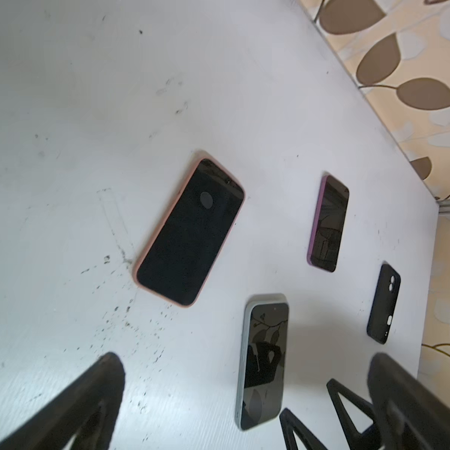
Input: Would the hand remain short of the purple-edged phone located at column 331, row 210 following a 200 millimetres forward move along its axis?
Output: Yes
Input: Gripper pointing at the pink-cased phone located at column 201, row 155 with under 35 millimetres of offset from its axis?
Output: No
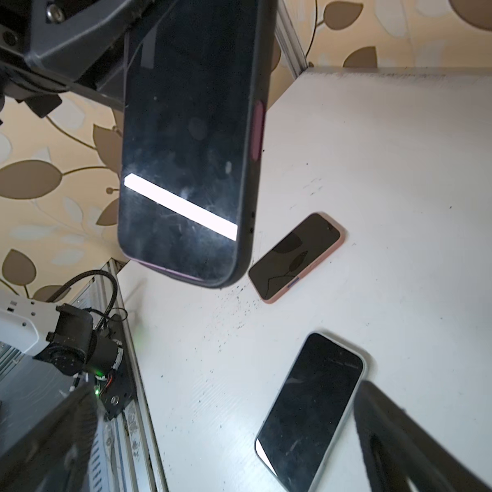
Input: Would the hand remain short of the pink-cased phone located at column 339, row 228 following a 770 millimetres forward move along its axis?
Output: No
